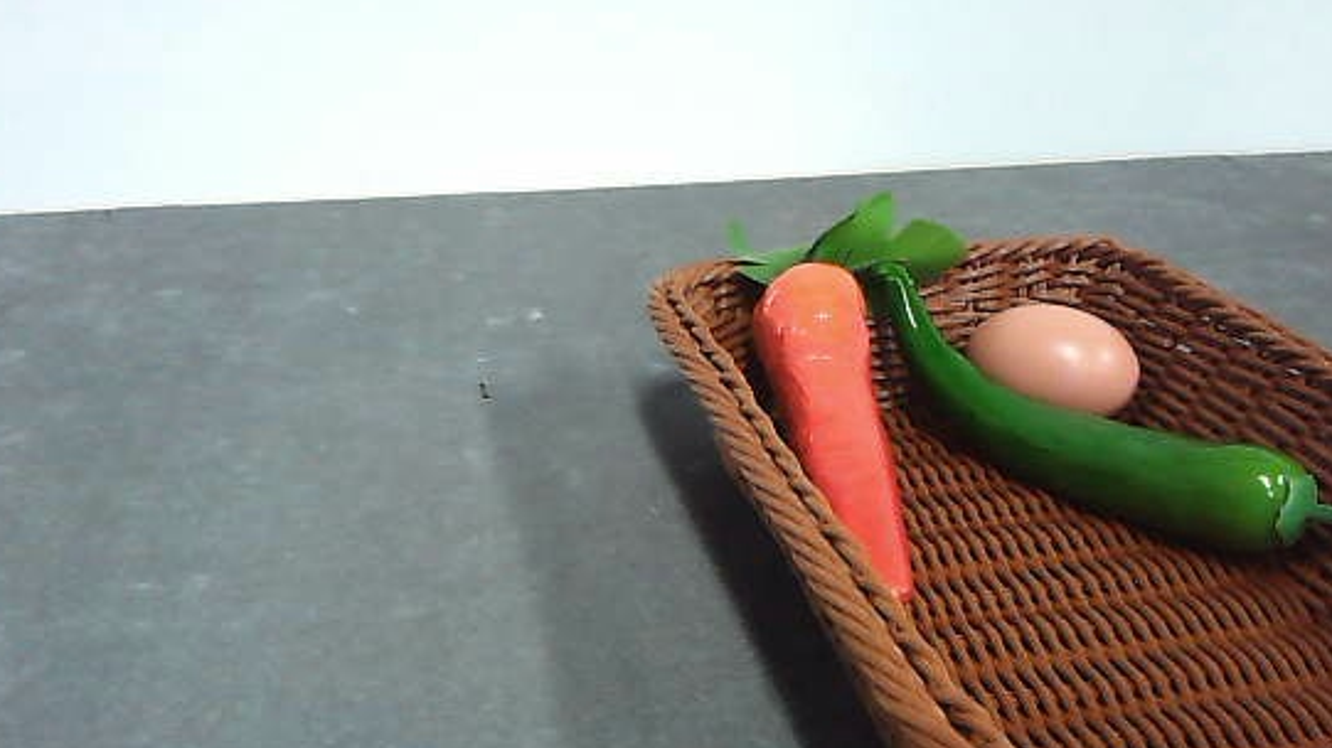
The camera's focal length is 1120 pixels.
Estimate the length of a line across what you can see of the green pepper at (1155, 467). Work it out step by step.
Physical size ≈ 14.6 cm
Endpoints: (901, 341), (1298, 538)
Apparent size = sqrt((1298 - 901)^2 + (538 - 341)^2) = 443 px
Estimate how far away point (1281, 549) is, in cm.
33.5
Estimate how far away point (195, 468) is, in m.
0.429
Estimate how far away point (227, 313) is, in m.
0.558
